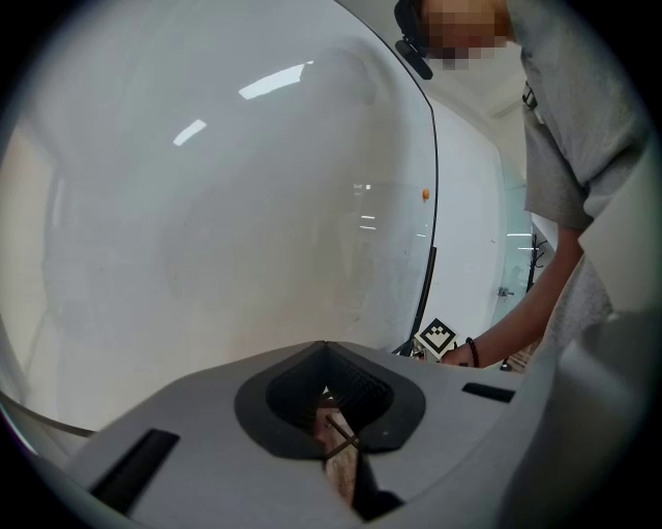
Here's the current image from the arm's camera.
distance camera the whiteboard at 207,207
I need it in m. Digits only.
0.105
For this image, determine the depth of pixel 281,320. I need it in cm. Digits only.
16.8
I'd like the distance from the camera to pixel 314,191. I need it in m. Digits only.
0.164
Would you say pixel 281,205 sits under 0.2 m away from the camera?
yes
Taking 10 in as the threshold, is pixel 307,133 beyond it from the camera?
no
